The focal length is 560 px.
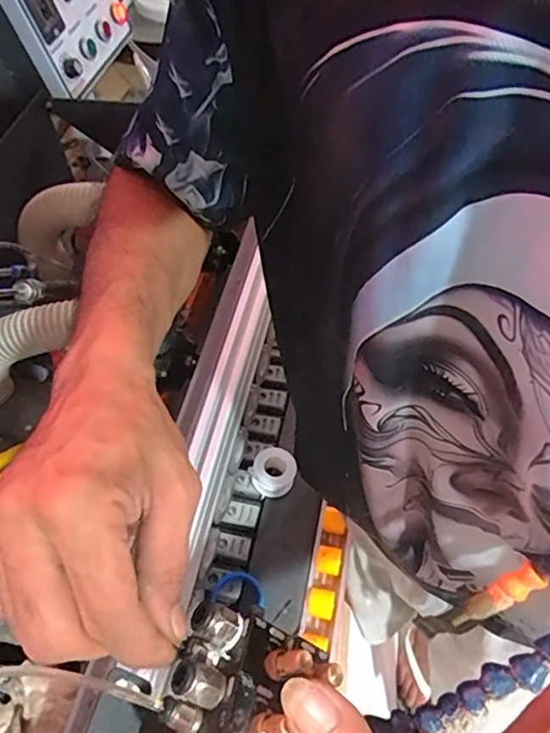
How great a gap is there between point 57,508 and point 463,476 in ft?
0.77

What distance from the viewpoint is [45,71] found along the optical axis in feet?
2.64

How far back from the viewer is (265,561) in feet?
1.98

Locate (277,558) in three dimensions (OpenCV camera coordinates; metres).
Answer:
(0.003, 0.207, 0.605)

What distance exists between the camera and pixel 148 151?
36.3 cm

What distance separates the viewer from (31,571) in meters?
0.21

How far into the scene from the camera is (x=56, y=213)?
0.80m

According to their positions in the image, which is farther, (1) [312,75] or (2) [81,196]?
(2) [81,196]

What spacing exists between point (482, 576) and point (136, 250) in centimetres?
32.1

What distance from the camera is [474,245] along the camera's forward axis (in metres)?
0.23

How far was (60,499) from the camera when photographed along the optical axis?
209 mm

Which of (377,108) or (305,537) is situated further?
(305,537)

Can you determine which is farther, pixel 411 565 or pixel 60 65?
pixel 60 65

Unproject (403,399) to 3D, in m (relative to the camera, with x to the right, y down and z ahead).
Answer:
(0.073, 0.019, 0.320)

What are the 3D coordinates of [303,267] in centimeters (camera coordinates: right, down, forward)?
(3.5, -12.2, 69.2)

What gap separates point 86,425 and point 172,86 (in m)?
0.21

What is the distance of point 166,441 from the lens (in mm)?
254

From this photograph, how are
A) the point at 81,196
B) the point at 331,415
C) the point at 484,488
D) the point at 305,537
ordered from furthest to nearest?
1. the point at 81,196
2. the point at 331,415
3. the point at 305,537
4. the point at 484,488

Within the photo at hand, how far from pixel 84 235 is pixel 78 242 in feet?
0.05

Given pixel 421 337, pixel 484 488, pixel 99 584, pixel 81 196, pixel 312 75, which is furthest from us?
pixel 81 196

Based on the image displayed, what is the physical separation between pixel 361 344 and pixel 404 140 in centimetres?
10.8

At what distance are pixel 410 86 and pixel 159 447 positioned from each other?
0.18m

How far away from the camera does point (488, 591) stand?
332mm
